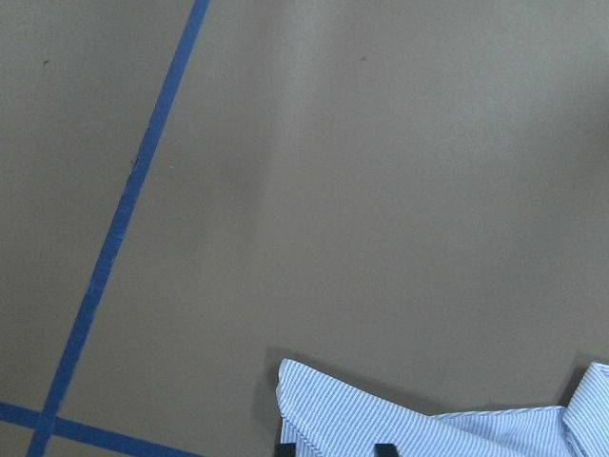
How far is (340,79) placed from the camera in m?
0.309

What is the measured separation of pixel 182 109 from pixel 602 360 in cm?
33.0

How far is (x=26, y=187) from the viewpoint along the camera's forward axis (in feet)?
0.896

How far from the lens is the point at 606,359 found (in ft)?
0.981

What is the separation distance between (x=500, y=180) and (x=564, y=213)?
0.052 meters

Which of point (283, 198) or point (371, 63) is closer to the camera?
point (283, 198)

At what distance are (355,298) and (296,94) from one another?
0.471 feet

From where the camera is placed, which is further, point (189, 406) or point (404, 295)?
point (404, 295)

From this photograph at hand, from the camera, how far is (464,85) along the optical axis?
32.0 cm

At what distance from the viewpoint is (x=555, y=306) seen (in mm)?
300

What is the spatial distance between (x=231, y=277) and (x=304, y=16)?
190 millimetres

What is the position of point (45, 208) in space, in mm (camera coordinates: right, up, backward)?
(-160, 14, -273)

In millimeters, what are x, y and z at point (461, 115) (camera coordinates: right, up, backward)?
(111, 82, -315)

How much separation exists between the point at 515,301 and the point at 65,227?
0.966ft

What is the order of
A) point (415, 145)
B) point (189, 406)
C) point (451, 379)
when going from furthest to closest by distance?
point (415, 145) > point (451, 379) > point (189, 406)

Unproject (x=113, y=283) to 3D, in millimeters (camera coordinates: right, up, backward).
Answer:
(-117, -32, -270)

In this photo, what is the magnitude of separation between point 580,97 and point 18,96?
1.287 feet

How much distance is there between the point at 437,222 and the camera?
0.301 m

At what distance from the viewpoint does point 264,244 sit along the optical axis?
11.21 inches

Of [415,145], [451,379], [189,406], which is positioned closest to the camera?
[189,406]

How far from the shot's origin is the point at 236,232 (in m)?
0.284

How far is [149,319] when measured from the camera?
10.61 inches
